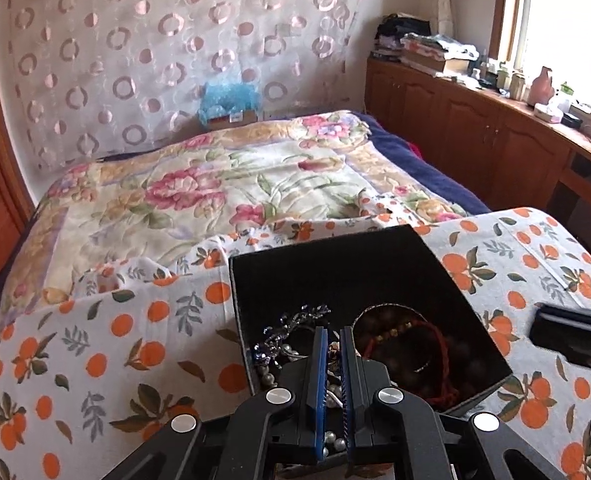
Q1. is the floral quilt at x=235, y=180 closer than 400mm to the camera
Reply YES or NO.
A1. NO

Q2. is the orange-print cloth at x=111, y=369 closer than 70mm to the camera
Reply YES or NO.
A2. NO

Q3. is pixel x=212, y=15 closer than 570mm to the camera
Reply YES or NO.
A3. NO

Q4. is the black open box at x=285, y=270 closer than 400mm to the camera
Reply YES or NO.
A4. YES

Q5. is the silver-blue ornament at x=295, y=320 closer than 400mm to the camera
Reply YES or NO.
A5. YES

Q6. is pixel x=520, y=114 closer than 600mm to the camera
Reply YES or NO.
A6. NO

